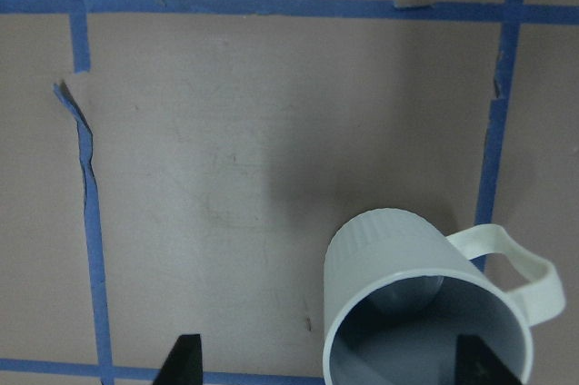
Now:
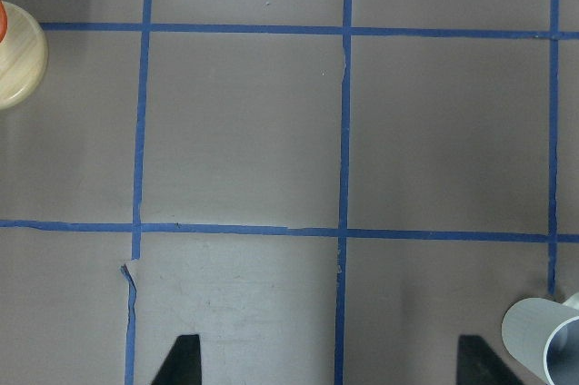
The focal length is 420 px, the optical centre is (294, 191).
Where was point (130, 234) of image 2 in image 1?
[65, 18]
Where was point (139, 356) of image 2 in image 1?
[112, 252]
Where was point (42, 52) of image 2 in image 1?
out of view
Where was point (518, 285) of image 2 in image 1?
out of view
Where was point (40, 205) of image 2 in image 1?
out of view
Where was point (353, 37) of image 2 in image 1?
out of view
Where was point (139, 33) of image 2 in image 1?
out of view
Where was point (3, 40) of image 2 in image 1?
out of view
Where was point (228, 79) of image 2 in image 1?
out of view
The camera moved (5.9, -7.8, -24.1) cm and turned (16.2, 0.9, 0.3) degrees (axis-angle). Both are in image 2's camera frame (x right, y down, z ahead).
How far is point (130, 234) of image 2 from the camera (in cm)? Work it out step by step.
Same point in image 1: (65, 18)
Lens distortion: small
Corrected for the turn = (65, 18) rotated by (-16.2, -0.9, -0.3) degrees = (72, 146)
Disparity in y = 146 - 234 = -88 px
Pixels from centre = 146 - 191 = -45 px
Depth = (focal length · move down - pixels from centre · move ahead) / disparity = (420 · (-7.8) - (-45) · (-24.1)) / (-88) = (-3276 - 1084.5) / (-88) = -4360.5 / (-88) = 49.6 cm
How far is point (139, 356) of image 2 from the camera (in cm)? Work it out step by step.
Same point in image 1: (112, 252)
Lens distortion: small
Corrected for the turn = (112, 252) rotated by (-16.2, -0.9, -0.3) degrees = (88, 384)
Disparity in x = 88 - 139 = -51 px
Pixels from centre = 88 - 294 = -206 px
Depth = (focal length · move right - pixels from centre · move ahead) / disparity = (420 · 5.9 - (-206) · (-24.1)) / (-51) = (2478 - 4964.6) / (-51) = -2486.6 / (-51) = 48.8 cm
